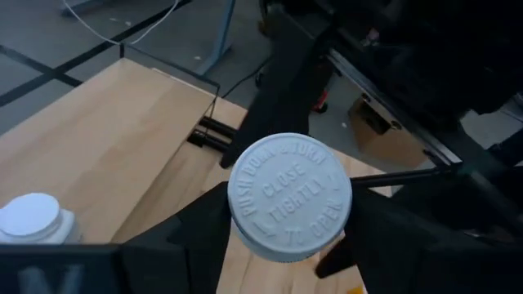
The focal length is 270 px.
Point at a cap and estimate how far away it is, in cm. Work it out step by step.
Pixel: (289, 190)
Endpoints: (260, 140), (316, 251)
Size in pixels = √((316 - 260)² + (251 - 140)²) = 124 px
Actual size ≈ 4.3 cm
Distance = focal length × actual size / size in pixels = 270 × 4.3 / 124 = 9.4 cm
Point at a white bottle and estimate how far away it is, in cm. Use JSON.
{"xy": [37, 223], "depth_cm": 21.4}
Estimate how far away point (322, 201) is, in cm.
9.2
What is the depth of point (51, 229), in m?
0.223
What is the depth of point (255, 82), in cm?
247.9
